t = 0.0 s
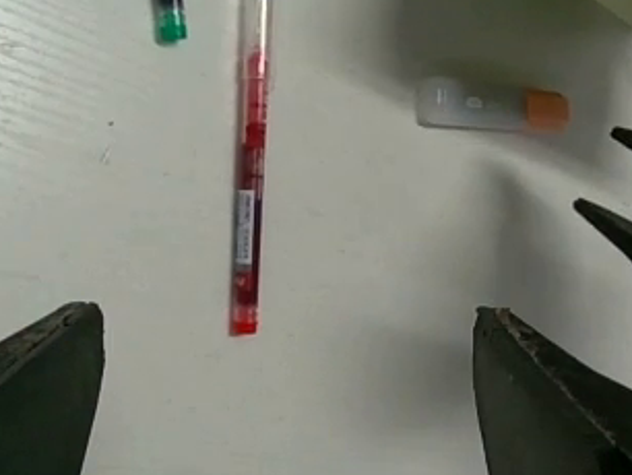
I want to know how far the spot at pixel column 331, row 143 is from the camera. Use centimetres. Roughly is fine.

Roughly 36 cm

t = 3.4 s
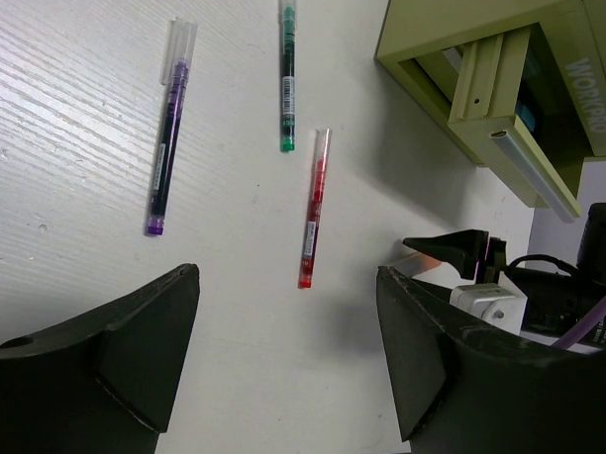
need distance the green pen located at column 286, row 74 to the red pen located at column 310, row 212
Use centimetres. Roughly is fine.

Roughly 12 cm

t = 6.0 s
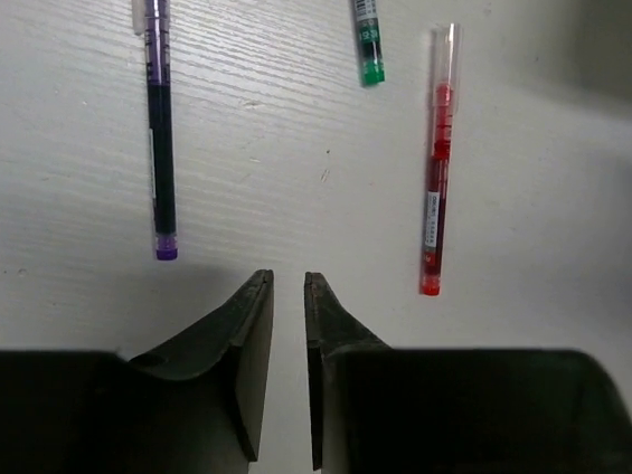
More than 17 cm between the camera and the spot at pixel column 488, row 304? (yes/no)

Yes

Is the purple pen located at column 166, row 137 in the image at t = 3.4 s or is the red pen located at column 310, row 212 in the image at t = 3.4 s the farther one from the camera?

The red pen

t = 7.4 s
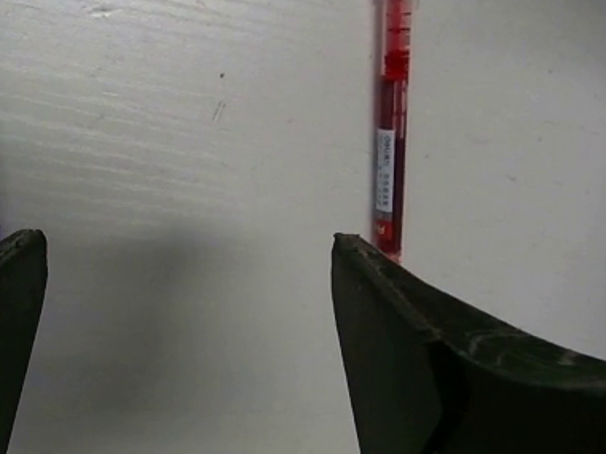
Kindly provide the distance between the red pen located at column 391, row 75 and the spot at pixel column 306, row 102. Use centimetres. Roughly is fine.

Roughly 3 cm

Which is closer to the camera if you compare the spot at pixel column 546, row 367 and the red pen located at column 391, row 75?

The spot at pixel column 546, row 367

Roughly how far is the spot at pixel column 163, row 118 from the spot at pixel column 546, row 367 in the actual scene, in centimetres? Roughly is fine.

Roughly 15 cm

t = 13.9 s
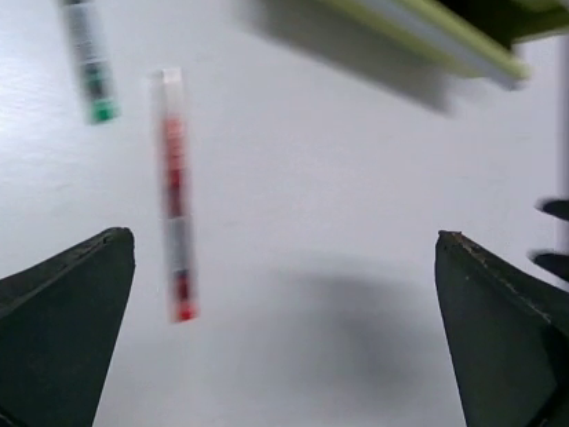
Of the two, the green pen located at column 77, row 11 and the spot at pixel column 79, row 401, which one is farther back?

The green pen located at column 77, row 11

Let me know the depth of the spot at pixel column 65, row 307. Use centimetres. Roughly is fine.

Roughly 11 cm

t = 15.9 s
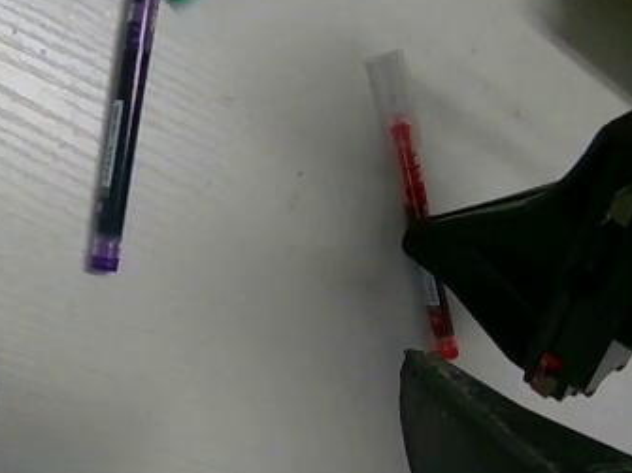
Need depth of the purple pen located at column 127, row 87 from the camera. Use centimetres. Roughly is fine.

Roughly 25 cm

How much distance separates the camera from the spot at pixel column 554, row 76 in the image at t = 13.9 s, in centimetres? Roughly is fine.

Roughly 70 cm

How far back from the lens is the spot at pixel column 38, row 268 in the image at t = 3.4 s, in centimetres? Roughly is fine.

Roughly 21 cm

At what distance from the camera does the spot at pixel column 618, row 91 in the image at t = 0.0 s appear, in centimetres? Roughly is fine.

Roughly 54 cm

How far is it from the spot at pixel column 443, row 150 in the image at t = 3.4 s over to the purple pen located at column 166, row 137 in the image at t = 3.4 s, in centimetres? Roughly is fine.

Roughly 37 cm

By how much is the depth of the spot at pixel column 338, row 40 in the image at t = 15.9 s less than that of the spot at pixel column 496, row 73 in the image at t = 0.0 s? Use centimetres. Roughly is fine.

13 cm

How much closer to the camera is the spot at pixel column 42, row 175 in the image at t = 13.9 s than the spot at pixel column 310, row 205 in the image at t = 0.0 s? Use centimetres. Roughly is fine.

9 cm

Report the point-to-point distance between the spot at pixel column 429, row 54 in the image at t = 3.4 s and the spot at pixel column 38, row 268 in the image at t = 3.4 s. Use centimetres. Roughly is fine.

Roughly 37 cm

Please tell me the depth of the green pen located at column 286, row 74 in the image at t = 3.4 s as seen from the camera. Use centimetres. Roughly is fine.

Roughly 31 cm

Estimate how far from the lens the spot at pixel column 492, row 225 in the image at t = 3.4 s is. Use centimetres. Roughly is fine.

Roughly 63 cm

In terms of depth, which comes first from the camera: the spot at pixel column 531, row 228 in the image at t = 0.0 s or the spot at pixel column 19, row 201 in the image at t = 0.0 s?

The spot at pixel column 19, row 201 in the image at t = 0.0 s

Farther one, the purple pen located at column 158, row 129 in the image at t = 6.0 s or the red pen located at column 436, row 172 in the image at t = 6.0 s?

The red pen

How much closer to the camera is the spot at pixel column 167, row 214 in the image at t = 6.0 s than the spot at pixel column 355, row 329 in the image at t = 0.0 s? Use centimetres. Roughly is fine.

19 cm

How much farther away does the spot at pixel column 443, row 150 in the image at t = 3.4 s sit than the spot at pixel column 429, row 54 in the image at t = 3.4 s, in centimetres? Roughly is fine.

Roughly 12 cm

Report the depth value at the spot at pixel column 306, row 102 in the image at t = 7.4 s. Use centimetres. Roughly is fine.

Roughly 21 cm

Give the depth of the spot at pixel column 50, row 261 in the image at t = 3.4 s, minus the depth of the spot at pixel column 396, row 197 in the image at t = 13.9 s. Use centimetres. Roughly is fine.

-24 cm

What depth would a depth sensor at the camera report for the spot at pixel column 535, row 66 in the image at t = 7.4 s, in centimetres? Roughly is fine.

Roughly 25 cm

